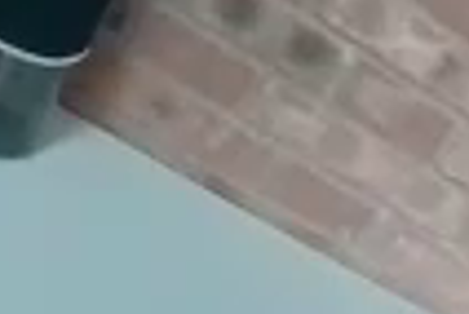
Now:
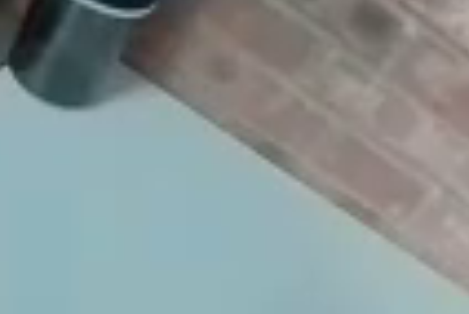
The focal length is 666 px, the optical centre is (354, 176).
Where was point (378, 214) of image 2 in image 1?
[328, 238]
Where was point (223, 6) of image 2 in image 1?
[158, 43]
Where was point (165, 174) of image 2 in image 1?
[111, 218]
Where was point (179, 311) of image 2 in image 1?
out of view
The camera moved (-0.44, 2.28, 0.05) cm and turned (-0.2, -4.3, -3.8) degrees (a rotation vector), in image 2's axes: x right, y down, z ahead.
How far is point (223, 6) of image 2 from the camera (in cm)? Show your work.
Same point in image 1: (158, 43)
Lens distortion: too large to triangulate
Depth: about 58.0 cm
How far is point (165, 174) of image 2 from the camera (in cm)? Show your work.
Same point in image 1: (111, 218)
Lens distortion: too large to triangulate
Depth: about 54.7 cm
